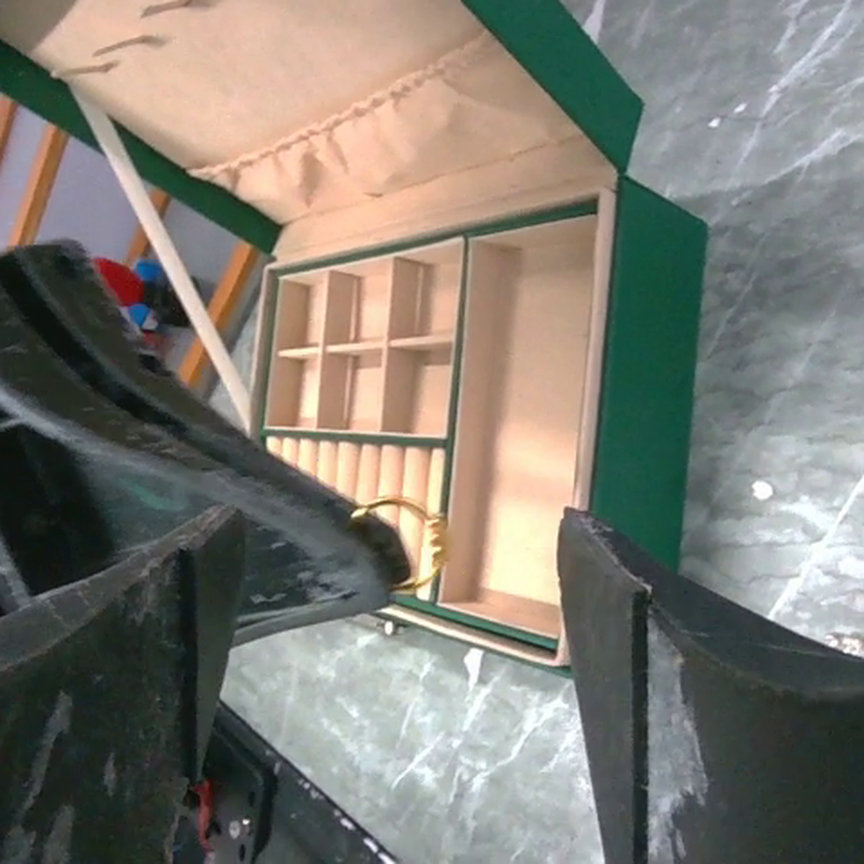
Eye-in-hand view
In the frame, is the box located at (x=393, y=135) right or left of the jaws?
left
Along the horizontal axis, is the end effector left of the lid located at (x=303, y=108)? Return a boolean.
false
